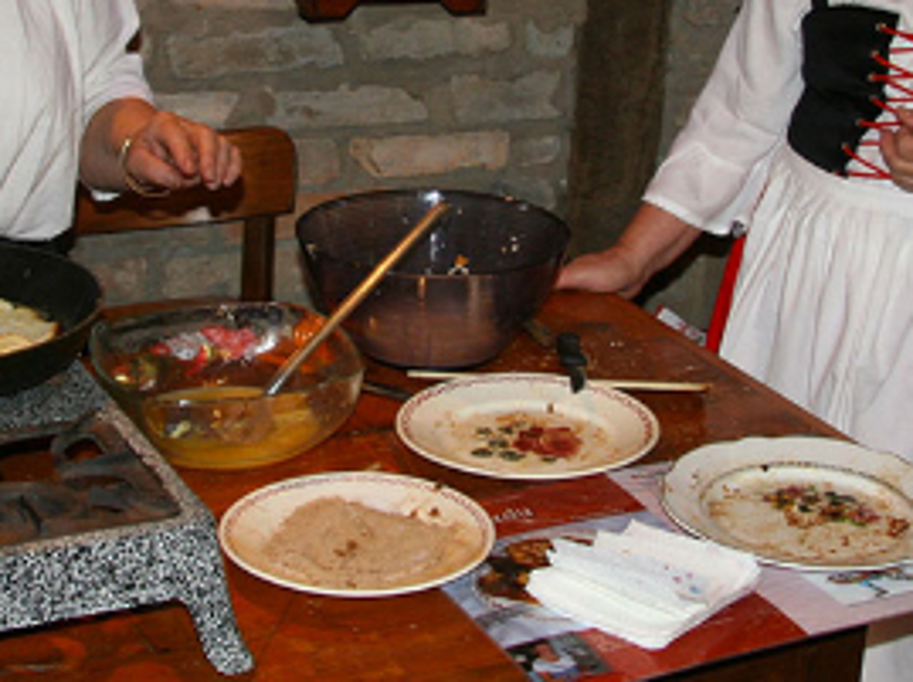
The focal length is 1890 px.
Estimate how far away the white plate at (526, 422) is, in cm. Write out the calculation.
Opposite edges: (395, 427), (659, 427)
Real size parallel to the image plane: about 30.4 cm
Apparent size = 659 - 395 = 264 px
Depth = focal length * real size / apparent size = 1890 * 30.4 / 264 = 217.6 cm
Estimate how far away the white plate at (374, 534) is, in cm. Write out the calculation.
Opposite edges: (218, 536), (496, 536)
Real size parallel to the image plane: about 28.2 cm
Apparent size = 496 - 218 = 278 px
Depth = focal length * real size / apparent size = 1890 * 28.2 / 278 = 191.7 cm
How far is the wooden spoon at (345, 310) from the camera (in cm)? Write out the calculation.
Opposite edges: (446, 202), (265, 394)
Real size parallel to the image plane: about 30.5 cm
Apparent size = sqrt((446 - 265)^2 + (394 - 202)^2) = 264 px
Depth = focal length * real size / apparent size = 1890 * 30.5 / 264 = 218.4 cm
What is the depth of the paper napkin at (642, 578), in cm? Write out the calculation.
Opposite edges: (549, 537), (742, 597)
Real size parallel to the image plane: about 19.7 cm
Apparent size = sqrt((742 - 549)^2 + (597 - 537)^2) = 202 px
Depth = focal length * real size / apparent size = 1890 * 19.7 / 202 = 184.3 cm
